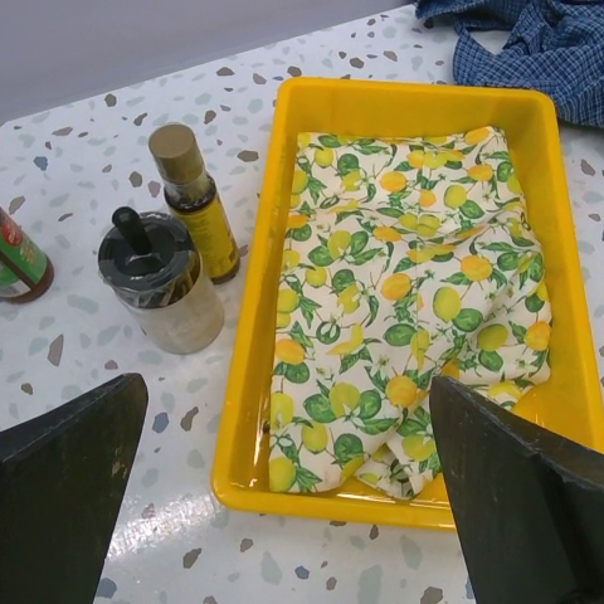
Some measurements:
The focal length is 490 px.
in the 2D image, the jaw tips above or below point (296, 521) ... above
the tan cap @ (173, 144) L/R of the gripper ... left
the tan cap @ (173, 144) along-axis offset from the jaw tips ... 19.3 cm
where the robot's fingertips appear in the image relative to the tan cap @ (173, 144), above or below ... below
